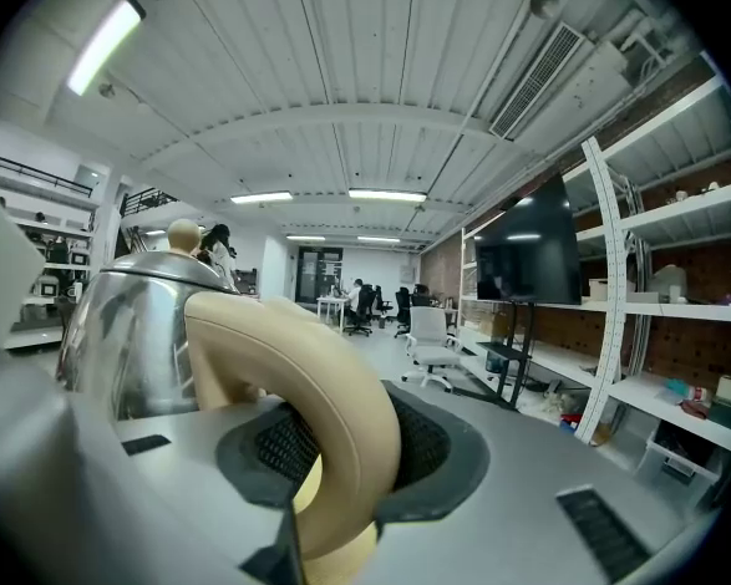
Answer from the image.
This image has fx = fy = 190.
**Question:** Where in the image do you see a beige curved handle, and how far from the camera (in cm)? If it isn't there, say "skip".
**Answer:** [333, 410], 6 cm

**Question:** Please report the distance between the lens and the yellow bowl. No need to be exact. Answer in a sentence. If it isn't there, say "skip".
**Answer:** skip

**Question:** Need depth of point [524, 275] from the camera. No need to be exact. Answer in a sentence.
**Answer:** I'd estimate 110 cm.

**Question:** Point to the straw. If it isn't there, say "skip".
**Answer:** skip

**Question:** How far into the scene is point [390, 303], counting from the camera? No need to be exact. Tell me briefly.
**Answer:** 532 cm from the camera.

